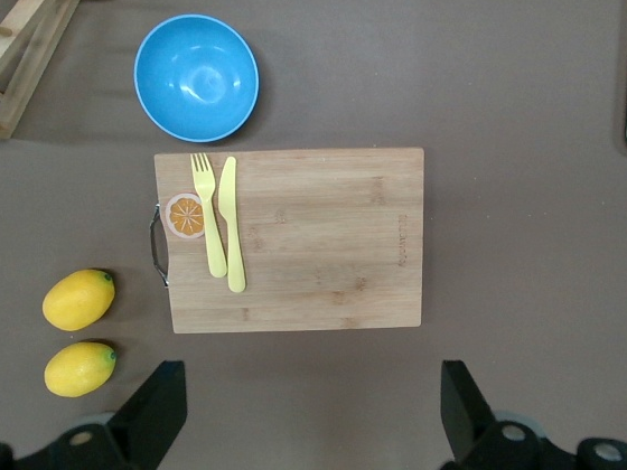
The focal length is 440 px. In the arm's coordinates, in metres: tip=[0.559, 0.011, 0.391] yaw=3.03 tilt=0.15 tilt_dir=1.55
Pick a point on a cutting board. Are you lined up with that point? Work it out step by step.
Cutting board: at (316, 257)
Spot straight below the gripper: (328, 184)
Error right in the picture ~ -0.018 m
Error up in the picture ~ -0.096 m
Picture right, in the arm's axes = (cos(yaw), sin(yaw)) = (cos(3.03), sin(3.03)) = (-0.994, 0.111)
Picture up, in the arm's axes = (-sin(yaw), cos(yaw)) = (-0.111, -0.994)
Move = error right * picture right + error up * picture up = -0.018 * (-0.994, 0.111) + (-0.096) * (-0.111, -0.994) = (0.029, 0.093) m
New position = tip + move = (0.559, 0.011) + (0.029, 0.093) = (0.588, 0.104) m
Distance to move = sqrt(0.029**2 + 0.093**2) = 0.097 m
Lined up (within 0.02 m)? 0.097 >= 0.02, so no
